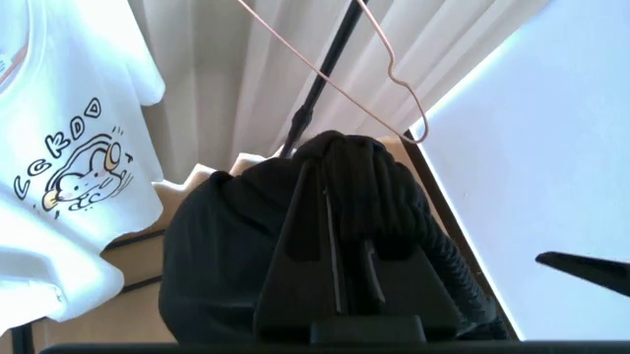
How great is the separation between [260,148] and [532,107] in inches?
41.53

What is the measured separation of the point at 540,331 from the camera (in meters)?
1.30

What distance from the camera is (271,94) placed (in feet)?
3.47

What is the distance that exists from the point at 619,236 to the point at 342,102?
3.289ft

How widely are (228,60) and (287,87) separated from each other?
244 mm

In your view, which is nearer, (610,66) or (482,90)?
(610,66)

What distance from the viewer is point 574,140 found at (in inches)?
42.04

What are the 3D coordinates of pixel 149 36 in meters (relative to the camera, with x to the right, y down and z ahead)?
(-0.307, -0.268, 0.613)

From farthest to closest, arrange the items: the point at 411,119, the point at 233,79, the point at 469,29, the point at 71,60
1. the point at 411,119
2. the point at 469,29
3. the point at 233,79
4. the point at 71,60

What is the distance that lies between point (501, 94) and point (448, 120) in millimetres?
279

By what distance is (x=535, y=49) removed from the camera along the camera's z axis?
1120 mm

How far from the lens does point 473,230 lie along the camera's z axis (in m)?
1.50

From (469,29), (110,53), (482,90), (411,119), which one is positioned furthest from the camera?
(411,119)

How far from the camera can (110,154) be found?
57.4cm

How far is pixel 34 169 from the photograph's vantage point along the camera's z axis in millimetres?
412

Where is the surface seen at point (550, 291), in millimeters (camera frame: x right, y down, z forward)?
(934, 446, 1239)

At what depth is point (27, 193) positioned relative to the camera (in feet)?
1.38

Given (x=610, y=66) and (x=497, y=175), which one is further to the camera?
(x=497, y=175)

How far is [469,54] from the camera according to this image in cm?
122.1

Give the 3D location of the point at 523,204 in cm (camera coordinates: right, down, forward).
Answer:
(84.3, 10.7, 126.9)

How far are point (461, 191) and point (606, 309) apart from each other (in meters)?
0.66

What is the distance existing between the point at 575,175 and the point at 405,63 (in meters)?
0.69
